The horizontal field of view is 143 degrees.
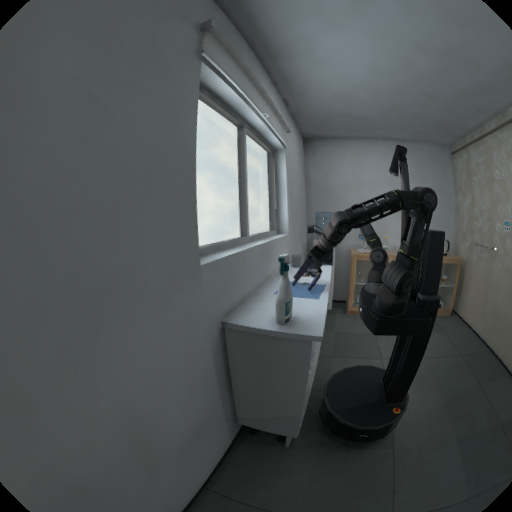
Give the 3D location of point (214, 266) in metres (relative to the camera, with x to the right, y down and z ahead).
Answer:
(-0.154, 0.039, 0.755)

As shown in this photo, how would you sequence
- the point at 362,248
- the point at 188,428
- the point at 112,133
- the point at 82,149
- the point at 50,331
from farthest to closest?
1. the point at 362,248
2. the point at 188,428
3. the point at 112,133
4. the point at 82,149
5. the point at 50,331

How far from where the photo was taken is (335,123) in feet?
6.95

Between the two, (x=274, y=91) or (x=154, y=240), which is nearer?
(x=154, y=240)

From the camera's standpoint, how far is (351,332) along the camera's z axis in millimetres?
2119

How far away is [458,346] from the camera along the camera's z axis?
131.9cm

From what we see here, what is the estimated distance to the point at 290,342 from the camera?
0.71 metres

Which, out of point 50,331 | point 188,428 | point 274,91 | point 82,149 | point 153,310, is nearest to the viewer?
point 50,331

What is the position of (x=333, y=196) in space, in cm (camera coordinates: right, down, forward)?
(112.7, -86.5, 276.4)

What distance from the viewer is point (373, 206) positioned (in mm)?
598

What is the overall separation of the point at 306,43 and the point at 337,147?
6.462ft

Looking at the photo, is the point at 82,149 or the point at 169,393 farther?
the point at 169,393

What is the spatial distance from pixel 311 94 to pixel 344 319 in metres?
2.65

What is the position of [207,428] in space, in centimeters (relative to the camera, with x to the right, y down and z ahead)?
(-21.5, 76.6, 67.1)

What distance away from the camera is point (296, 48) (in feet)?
2.92

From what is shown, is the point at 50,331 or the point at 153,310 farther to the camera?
the point at 153,310

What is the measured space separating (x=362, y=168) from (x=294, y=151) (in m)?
1.16

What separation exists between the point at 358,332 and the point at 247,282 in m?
1.80

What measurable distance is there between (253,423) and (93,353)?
1001 mm

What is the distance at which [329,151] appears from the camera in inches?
104.21

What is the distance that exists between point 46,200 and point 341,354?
87.65 inches

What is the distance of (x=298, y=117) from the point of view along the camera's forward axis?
2051 millimetres

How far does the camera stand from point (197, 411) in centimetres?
62.2
